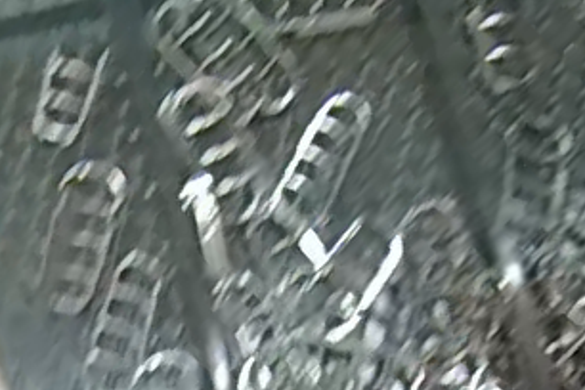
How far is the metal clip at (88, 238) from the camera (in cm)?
38.6
